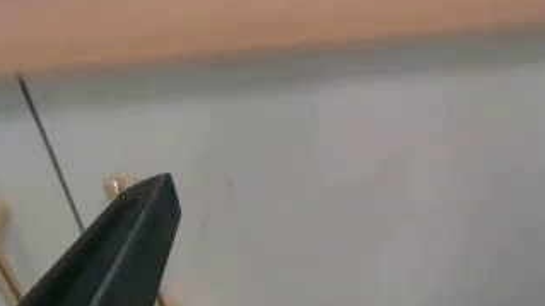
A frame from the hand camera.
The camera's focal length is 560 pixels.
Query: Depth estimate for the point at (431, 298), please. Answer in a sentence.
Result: Measured from the camera, the point at (431, 298) is 39.8 cm away.
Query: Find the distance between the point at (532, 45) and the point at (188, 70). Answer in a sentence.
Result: The direct distance between the point at (532, 45) and the point at (188, 70) works out to 18.4 cm.
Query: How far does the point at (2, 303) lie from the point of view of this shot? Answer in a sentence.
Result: From the lens, the point at (2, 303) is about 37.7 cm away.
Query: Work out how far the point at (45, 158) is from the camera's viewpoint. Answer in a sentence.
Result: Measured from the camera, the point at (45, 158) is 32.2 cm away.
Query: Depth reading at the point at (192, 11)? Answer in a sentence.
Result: The estimated depth of the point at (192, 11) from the camera is 30.0 cm.
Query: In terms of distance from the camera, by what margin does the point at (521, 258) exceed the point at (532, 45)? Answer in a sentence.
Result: The point at (521, 258) is more remote from the camera than the point at (532, 45) by 8.4 cm.
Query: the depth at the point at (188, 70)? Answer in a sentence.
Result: The camera sees the point at (188, 70) at a depth of 29.8 cm.
